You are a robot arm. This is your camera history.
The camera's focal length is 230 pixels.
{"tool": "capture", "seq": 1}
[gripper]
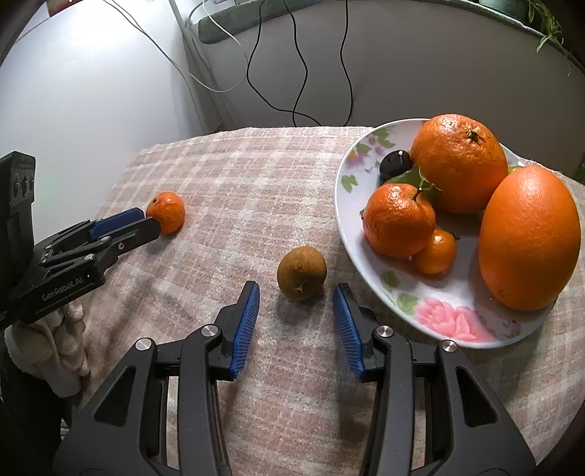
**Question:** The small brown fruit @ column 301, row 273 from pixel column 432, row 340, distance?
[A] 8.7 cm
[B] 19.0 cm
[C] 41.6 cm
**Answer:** [A]

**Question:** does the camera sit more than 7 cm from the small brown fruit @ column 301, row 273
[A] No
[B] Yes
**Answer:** [B]

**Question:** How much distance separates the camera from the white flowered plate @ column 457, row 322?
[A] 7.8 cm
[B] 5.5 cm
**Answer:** [A]

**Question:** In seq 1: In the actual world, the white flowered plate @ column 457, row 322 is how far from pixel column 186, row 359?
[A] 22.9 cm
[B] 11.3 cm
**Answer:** [B]

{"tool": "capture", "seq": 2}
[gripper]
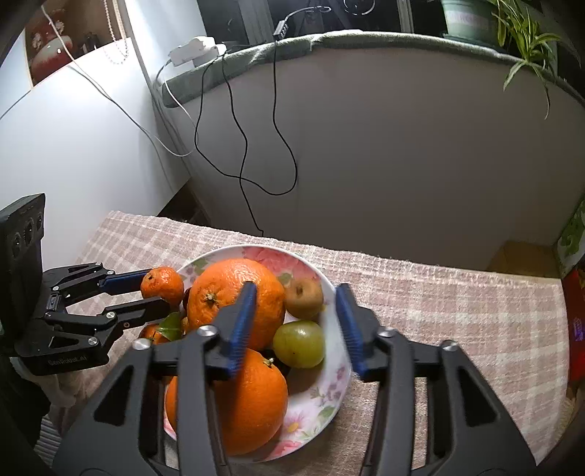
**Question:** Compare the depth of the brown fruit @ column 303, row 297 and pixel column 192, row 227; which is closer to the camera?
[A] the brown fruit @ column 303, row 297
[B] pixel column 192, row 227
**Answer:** [A]

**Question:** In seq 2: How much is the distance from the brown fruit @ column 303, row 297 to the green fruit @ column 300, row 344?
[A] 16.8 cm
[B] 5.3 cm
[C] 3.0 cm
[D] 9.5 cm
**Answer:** [C]

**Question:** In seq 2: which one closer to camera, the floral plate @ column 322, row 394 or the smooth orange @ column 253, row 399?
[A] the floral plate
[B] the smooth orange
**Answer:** [B]

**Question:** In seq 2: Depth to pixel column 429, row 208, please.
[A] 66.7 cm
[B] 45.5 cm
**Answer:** [B]

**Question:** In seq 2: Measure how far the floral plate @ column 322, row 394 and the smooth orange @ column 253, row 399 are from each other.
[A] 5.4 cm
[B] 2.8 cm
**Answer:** [A]

